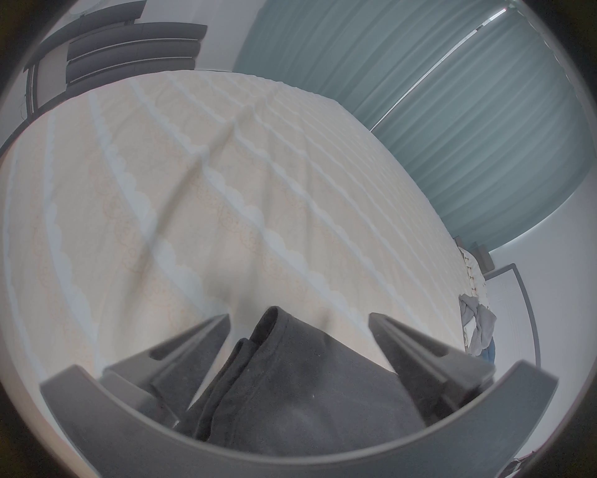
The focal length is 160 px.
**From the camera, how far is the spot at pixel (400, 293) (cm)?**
21.4 cm

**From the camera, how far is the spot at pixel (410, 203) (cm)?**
49.6 cm

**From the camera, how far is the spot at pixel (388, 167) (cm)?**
55.9 cm

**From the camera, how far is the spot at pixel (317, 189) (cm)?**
21.5 cm

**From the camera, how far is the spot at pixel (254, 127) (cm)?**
21.7 cm

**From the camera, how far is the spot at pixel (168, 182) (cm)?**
11.2 cm

